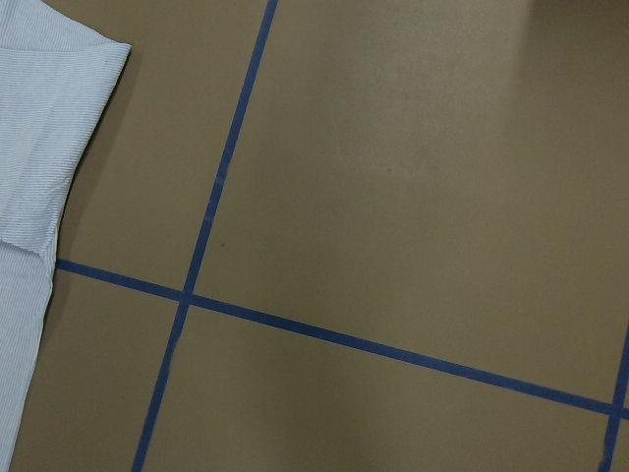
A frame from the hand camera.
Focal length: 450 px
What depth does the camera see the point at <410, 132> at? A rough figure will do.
17 in

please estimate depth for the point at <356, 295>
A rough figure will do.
17 in

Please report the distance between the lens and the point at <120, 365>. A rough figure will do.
17 in

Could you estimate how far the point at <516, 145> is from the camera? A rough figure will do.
17 in

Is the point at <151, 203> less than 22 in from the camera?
Yes

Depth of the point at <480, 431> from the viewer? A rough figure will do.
16 in

